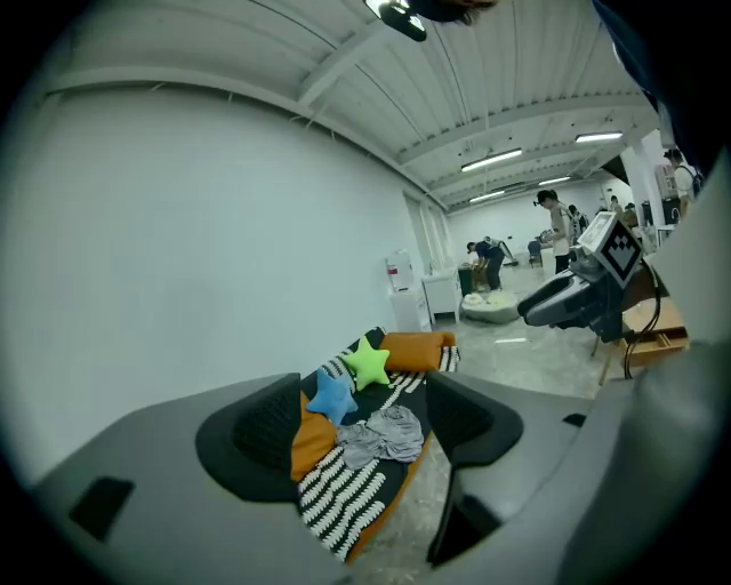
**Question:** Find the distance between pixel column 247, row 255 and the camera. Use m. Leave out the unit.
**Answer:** 0.90

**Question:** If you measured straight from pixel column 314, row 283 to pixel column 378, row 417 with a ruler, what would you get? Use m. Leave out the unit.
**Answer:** 0.99

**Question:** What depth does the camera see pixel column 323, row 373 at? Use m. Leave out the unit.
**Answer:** 0.98

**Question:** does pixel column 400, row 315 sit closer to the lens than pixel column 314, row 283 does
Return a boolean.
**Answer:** false

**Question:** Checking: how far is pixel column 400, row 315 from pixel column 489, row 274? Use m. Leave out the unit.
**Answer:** 2.77

